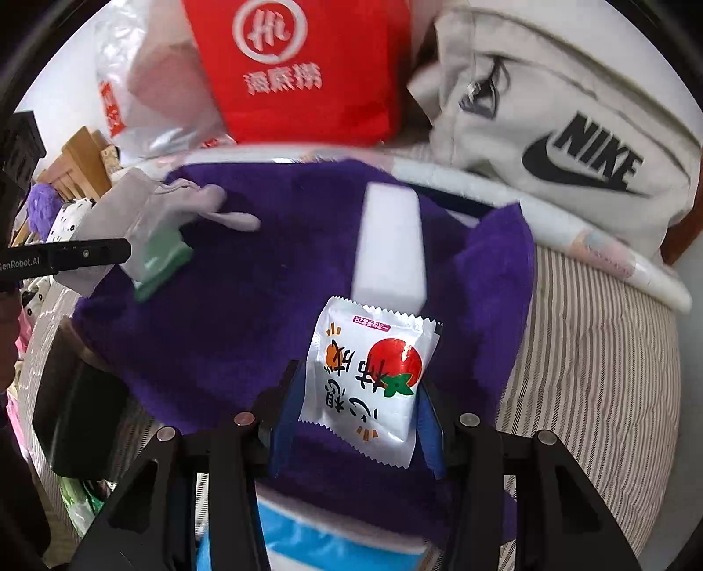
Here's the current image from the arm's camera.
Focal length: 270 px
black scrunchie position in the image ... No black scrunchie visible.
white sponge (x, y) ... [391, 246]
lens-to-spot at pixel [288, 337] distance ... 17 cm.
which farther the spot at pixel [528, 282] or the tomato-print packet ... The spot at pixel [528, 282].
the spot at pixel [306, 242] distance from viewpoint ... 20 cm.
